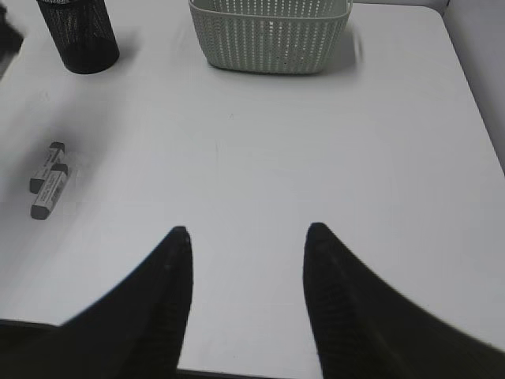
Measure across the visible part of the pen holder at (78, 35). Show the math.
Real size ≈ 7.3 cm
Edge pixels: (53, 40), (109, 23)
Apparent size = √((109 - 53)² + (40 - 23)²) = 59 px
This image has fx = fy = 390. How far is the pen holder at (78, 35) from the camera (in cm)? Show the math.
Depth = focal length × real size / apparent size = 390 × 7.3 / 59 = 48.3 cm
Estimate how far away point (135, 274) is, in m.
0.09
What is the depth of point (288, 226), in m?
0.39
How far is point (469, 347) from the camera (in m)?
0.06
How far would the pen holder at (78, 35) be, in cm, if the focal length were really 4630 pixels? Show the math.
Depth = focal length × real size / apparent size = 4630 × 7.3 / 59 = 572.9 cm
